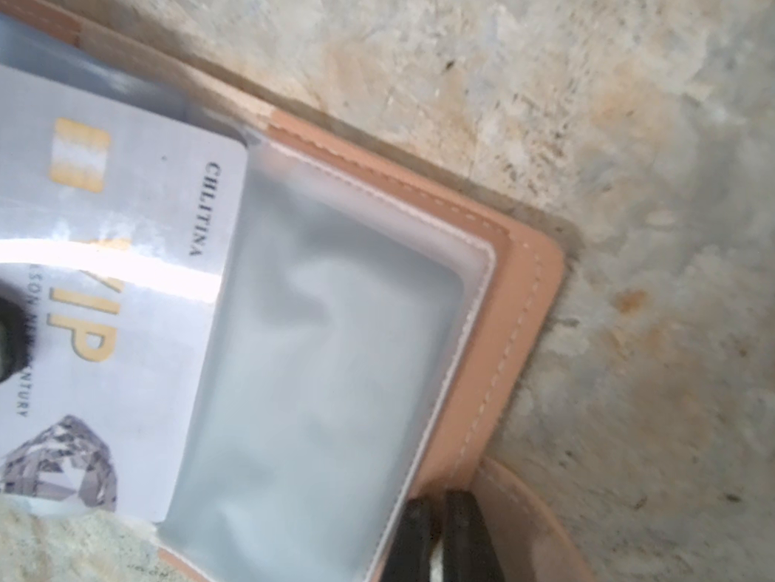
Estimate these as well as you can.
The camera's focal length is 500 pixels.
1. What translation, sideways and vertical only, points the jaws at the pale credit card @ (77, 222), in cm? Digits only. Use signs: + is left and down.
[6.9, -4.7]
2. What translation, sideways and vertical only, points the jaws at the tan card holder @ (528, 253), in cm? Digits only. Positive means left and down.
[-1.4, -4.6]
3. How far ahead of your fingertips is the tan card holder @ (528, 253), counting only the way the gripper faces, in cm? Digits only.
1.3
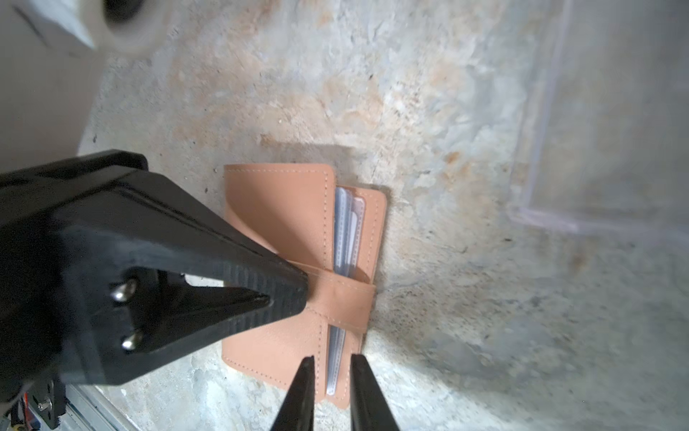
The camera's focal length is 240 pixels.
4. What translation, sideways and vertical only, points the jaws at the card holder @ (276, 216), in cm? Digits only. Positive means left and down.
[3.2, -3.6]
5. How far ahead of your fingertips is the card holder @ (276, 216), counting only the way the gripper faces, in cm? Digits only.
5.4
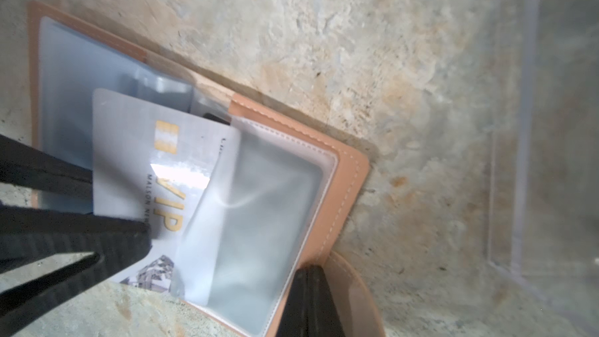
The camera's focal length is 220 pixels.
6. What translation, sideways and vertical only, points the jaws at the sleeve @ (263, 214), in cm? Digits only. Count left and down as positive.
[2.1, -2.0]
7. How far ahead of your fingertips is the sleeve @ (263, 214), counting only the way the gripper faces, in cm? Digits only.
1.3
